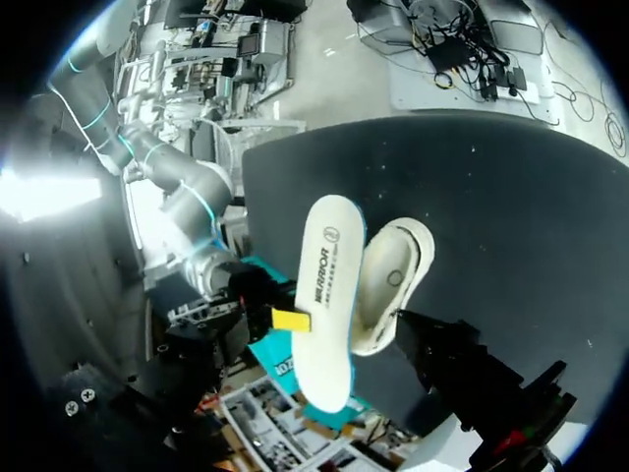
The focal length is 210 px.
The distance from the camera to the spot at column 372, row 326 exceeds that to the spot at column 303, row 267 by 0.134 m.
From the camera, the spot at column 160, row 224 is more distant than the spot at column 428, row 350 by 0.222 m.
The distance from the spot at column 343, row 349 to the spot at column 216, row 272 is 0.212 m.
Of the spot at column 370, row 352 and the spot at column 343, row 349, the lower depth value goes to the spot at column 343, row 349.
The distance between the lens and the spot at column 216, row 272 is 0.278 m.
The actual distance between the spot at column 428, row 350 and the spot at column 370, row 352 is close to 0.302 m.
The distance of the spot at column 303, row 267 from the spot at column 160, row 224 is about 0.287 m.
